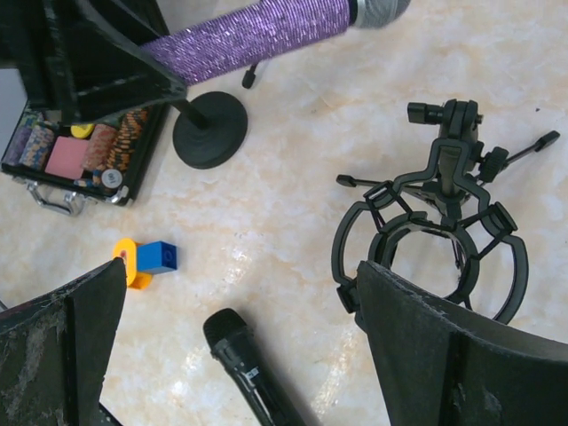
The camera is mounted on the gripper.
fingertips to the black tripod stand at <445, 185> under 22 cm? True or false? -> true
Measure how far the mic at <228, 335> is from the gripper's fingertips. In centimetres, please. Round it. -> Distance from the claw tips to the mic at <228, 335> is estimated at 25 cm.
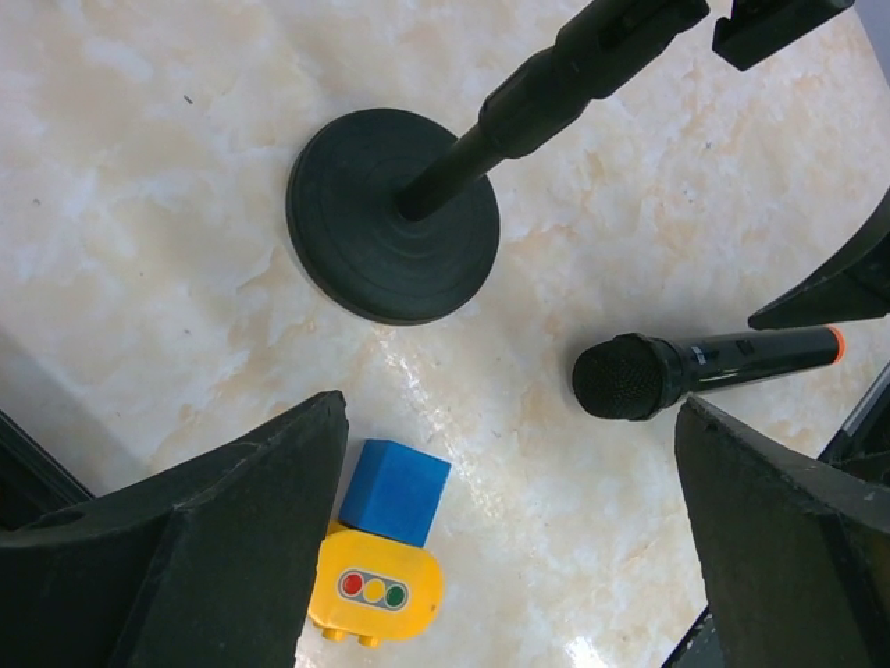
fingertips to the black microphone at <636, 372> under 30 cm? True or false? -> true
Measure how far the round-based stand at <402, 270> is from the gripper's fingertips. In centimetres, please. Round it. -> Distance from the claw tips to the round-based stand is estimated at 16 cm.
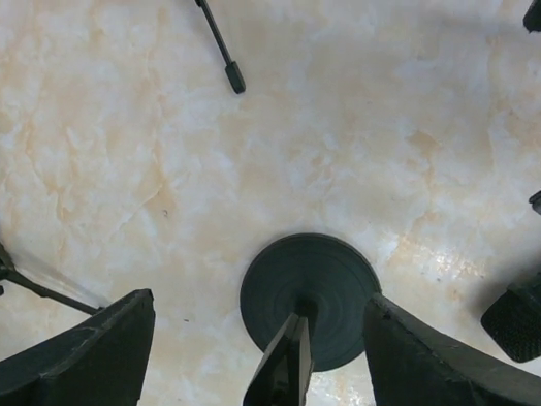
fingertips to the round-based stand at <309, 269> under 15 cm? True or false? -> false
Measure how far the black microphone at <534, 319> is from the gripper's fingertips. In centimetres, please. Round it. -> Distance from the claw tips to the black microphone at <534, 319> is estimated at 22 cm.
